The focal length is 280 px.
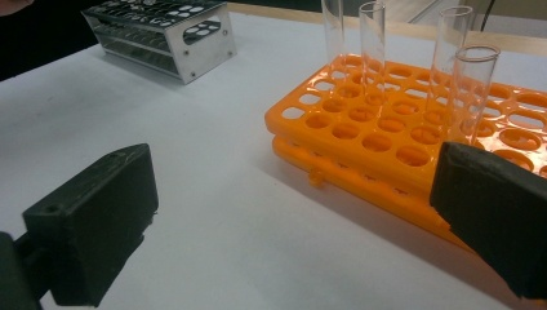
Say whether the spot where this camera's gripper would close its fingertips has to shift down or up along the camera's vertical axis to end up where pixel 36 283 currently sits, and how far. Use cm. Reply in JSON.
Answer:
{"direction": "down", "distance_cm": 1.9}

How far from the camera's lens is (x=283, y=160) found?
0.817ft

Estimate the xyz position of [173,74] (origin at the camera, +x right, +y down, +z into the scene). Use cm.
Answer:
(-13.5, -10.9, 37.9)

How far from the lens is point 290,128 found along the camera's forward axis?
204mm

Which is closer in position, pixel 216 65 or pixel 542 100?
pixel 542 100

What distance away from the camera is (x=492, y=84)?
20.6cm

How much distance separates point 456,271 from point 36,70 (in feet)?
2.125

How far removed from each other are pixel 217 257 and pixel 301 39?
35.6 centimetres

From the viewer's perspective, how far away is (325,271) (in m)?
0.174

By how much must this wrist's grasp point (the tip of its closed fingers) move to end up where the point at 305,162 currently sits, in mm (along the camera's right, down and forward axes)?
(16, -1, 102)

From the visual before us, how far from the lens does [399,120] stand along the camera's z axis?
193 mm

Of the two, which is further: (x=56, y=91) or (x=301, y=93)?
(x=56, y=91)

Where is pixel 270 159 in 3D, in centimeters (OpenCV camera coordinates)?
(-0.3, 0.4, 25.3)

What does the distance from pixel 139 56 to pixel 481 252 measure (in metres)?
0.469

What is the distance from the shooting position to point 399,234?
0.608 ft

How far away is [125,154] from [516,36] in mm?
518

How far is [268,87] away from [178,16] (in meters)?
0.148

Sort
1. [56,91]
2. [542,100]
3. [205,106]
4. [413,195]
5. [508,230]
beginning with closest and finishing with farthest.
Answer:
[508,230] < [413,195] < [542,100] < [205,106] < [56,91]

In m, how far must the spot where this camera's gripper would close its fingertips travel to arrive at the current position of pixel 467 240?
0.060

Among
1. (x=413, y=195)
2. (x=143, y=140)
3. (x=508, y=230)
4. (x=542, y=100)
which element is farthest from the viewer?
(x=143, y=140)

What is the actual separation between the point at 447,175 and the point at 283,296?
0.127 metres

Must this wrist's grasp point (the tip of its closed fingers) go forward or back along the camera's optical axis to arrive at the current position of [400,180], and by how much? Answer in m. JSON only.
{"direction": "forward", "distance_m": 0.049}

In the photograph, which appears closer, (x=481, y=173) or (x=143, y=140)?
(x=481, y=173)

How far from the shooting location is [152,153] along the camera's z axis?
281 mm

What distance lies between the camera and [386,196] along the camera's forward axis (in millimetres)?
178

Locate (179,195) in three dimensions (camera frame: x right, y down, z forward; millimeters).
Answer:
(-78, 34, 235)

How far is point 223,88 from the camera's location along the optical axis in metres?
0.356
